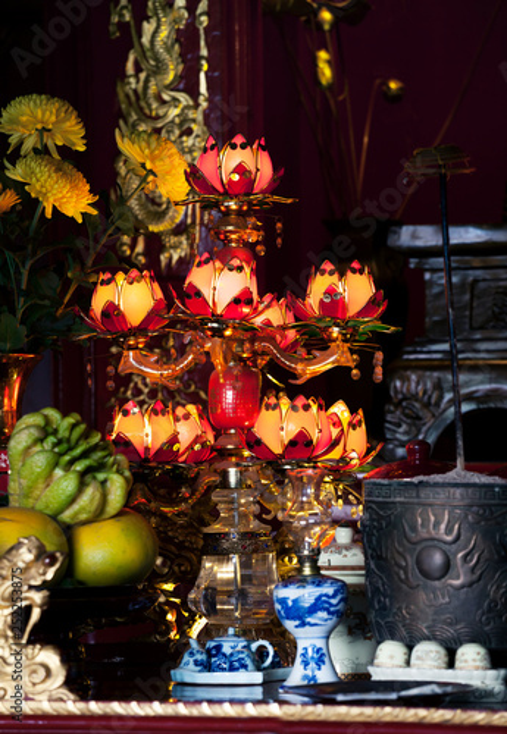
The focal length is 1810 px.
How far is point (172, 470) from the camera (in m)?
2.122
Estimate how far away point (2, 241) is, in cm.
210.1
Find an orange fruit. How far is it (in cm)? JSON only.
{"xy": [113, 549], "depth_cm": 181.3}
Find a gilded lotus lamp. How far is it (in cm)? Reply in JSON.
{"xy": [237, 395], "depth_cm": 209.9}
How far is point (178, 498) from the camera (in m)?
2.149
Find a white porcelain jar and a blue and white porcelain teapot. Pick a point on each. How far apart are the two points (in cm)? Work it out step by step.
White porcelain jar: pixel (356, 614), depth ≈ 190.4 cm
Blue and white porcelain teapot: pixel (228, 655), depth ≈ 175.2 cm
Difference in the image plane ≈ 13.4 cm
Depth difference = 190.4 - 175.2 = 15.2 cm
Distance = √(difference in the image plane² + depth difference²) = √(13.4² + 15.2²) = 20.3 cm
